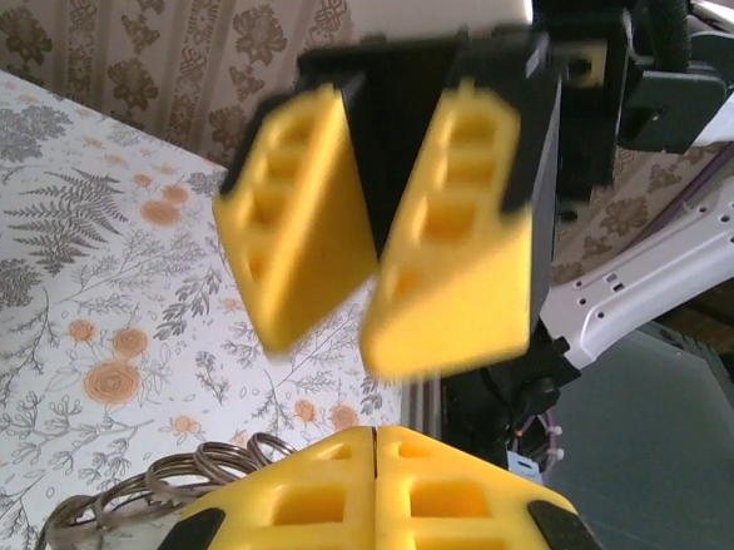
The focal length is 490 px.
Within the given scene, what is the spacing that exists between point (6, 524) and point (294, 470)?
1.095ft

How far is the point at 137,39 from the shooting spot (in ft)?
2.014

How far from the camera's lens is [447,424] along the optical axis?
496 mm

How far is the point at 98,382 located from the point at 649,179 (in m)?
0.703

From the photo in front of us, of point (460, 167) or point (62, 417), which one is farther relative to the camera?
point (62, 417)

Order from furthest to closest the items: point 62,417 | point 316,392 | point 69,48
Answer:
1. point 69,48
2. point 316,392
3. point 62,417

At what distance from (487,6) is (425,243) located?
79mm

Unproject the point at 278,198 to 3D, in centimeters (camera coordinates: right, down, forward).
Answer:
(-2.0, -1.7, 11.1)

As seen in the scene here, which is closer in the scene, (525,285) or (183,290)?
(525,285)

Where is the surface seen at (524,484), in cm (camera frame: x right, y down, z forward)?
(2.2, 3.0, 6.9)

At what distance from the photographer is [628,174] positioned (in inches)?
26.38

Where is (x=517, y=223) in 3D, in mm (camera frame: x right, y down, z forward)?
(27, -9, 88)

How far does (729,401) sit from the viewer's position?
786 mm

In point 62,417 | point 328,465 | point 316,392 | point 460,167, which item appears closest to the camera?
point 328,465

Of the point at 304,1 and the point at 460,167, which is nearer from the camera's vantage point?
the point at 460,167

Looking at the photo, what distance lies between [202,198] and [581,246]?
0.559m

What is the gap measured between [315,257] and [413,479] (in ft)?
0.190

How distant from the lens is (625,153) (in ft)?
2.141

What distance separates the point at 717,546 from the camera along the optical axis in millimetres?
546

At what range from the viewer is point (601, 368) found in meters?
0.696

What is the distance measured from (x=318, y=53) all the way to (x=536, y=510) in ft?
0.422

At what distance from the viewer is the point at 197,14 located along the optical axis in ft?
1.926

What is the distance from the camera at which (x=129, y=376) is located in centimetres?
39.6
